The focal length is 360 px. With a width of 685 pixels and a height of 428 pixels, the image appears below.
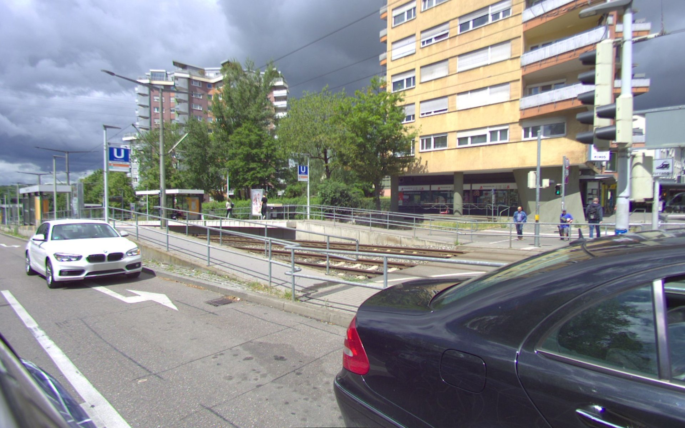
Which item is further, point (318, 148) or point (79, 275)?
point (318, 148)

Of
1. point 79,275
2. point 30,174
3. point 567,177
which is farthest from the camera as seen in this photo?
point 30,174

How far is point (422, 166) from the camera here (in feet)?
95.6

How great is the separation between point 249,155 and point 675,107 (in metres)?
54.4

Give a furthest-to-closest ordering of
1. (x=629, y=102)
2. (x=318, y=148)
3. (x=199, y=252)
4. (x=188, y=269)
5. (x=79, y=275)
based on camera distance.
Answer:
(x=318, y=148) > (x=199, y=252) > (x=188, y=269) > (x=79, y=275) > (x=629, y=102)

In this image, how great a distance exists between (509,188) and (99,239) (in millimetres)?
27749

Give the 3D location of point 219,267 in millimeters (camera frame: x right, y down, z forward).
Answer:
(-2788, 1267, 8465)

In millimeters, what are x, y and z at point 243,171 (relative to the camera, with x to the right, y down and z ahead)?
(-14503, -6262, 55021)

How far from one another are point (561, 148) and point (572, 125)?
57.9 inches

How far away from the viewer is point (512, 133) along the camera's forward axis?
79.5ft

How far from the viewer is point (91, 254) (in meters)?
7.51

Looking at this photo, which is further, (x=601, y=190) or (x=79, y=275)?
(x=601, y=190)

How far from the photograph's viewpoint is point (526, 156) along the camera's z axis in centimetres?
2358

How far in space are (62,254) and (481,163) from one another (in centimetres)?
2478

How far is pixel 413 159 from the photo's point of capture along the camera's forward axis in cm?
2888

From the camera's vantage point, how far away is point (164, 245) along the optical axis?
11.0 m

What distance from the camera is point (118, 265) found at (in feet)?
25.7

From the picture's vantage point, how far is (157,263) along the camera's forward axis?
10002mm

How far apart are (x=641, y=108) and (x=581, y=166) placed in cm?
2272

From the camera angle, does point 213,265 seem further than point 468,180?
No

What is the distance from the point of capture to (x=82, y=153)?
45176 mm

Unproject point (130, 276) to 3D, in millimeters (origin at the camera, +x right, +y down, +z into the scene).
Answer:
(-4944, 1470, 8493)

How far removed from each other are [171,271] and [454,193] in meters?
27.1
